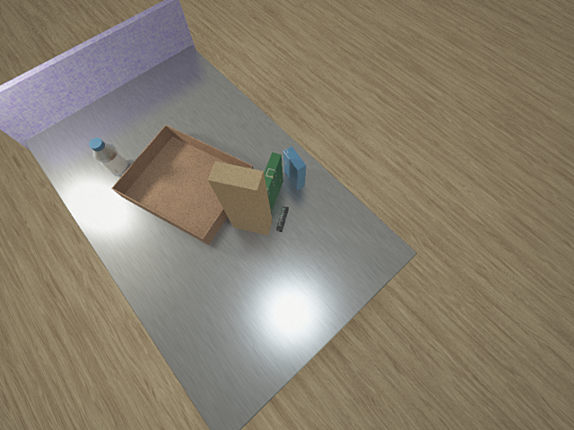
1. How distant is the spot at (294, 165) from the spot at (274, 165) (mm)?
50
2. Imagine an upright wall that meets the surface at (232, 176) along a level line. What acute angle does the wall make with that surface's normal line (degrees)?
0
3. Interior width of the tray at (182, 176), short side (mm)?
211
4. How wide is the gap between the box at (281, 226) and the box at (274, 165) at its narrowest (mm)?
24
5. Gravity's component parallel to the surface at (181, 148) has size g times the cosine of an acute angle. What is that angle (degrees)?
90
